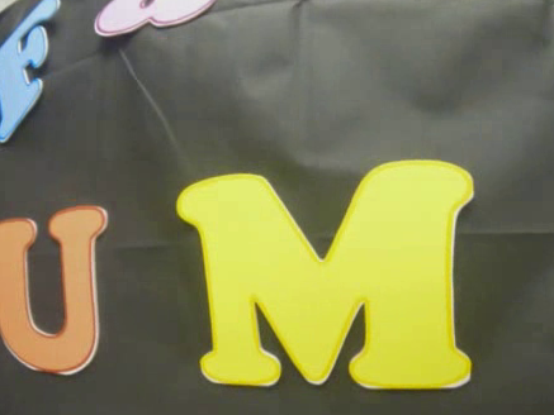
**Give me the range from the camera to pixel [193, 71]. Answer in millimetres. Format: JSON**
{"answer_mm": 535}

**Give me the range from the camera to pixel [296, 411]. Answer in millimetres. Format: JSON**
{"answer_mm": 431}

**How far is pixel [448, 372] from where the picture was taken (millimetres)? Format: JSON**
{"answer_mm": 384}

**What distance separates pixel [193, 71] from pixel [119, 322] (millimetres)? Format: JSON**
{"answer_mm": 406}

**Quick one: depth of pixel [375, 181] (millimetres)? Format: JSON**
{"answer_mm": 438}

